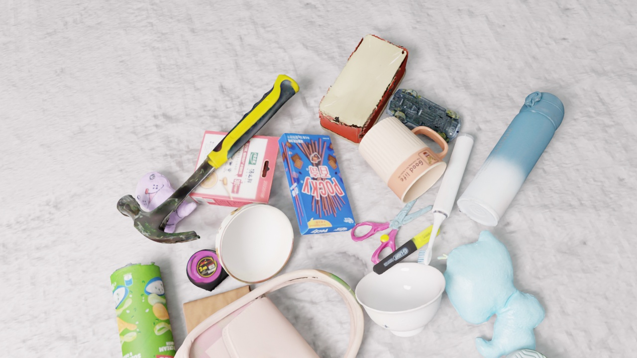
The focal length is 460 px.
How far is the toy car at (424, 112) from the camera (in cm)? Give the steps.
Edge pixels: (391, 98), (457, 134)
True size across the view ~ 12.0 cm
Size in pixels = sqrt((457 - 391)**2 + (134 - 98)**2) = 75 px
Depth = focal length * true size / size in pixels = 460 * 12.0 / 75 = 73.6 cm
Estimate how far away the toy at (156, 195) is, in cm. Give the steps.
Edge pixels: (139, 179), (183, 219)
True size across the view ~ 9.2 cm
Size in pixels = sqrt((183 - 139)**2 + (219 - 179)**2) = 59 px
Depth = focal length * true size / size in pixels = 460 * 9.2 / 59 = 71.7 cm
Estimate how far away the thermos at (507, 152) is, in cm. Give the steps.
Edge pixels: (555, 95), (472, 220)
True size across the view ~ 22.1 cm
Size in pixels = sqrt((555 - 472)**2 + (220 - 95)**2) = 150 px
Depth = focal length * true size / size in pixels = 460 * 22.1 / 150 = 67.8 cm
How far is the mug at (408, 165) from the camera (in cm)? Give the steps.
Edge pixels: (379, 121), (434, 183)
True size across the view ~ 12.5 cm
Size in pixels = sqrt((434 - 379)**2 + (183 - 121)**2) = 83 px
Depth = focal length * true size / size in pixels = 460 * 12.5 / 83 = 69.3 cm
